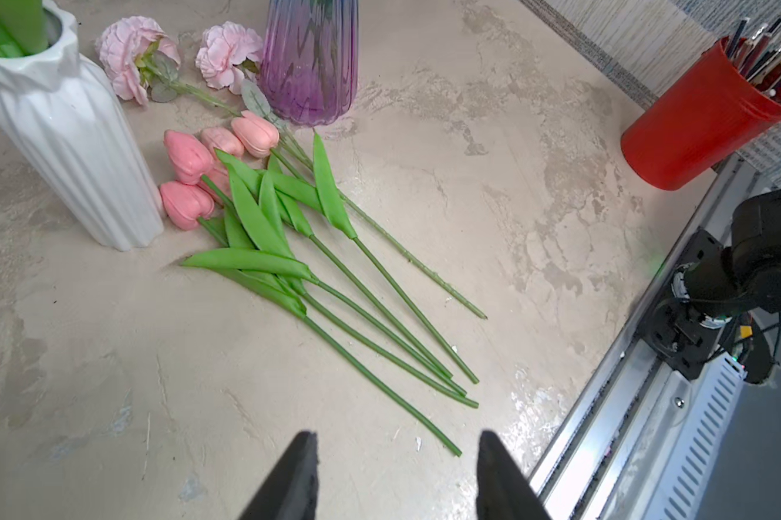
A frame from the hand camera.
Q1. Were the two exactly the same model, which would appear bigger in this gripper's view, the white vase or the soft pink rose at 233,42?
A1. The white vase.

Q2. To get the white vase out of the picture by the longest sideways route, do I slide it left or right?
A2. Right.

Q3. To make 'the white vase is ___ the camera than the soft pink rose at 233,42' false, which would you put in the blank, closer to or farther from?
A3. Farther from.

